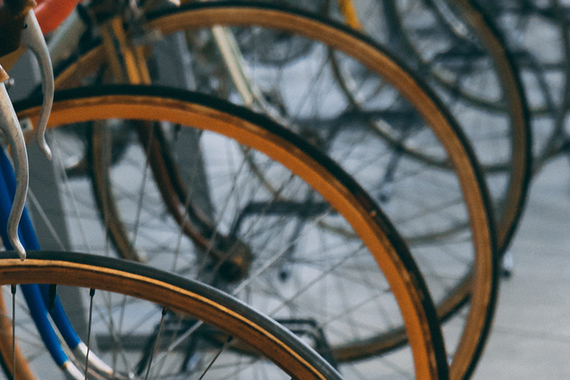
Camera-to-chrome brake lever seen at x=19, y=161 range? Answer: about 88.3 cm
